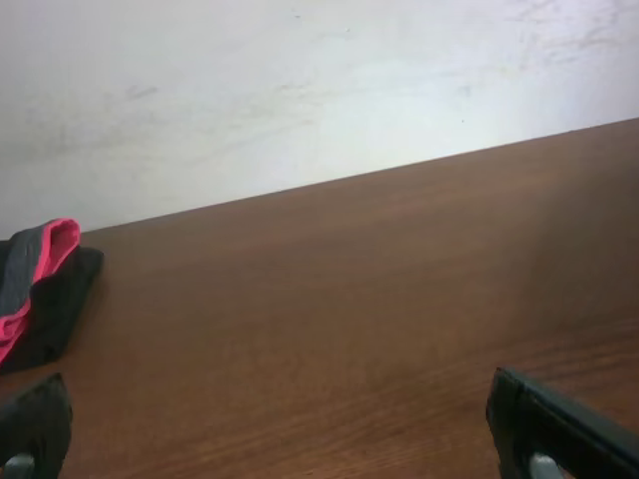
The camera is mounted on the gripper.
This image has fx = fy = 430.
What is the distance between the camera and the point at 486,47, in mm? 625
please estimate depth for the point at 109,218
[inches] 22.9
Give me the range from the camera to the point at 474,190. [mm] 574
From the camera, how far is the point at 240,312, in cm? 39.6
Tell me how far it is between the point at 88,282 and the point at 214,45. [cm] 32.0
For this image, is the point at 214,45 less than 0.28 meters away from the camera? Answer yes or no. no
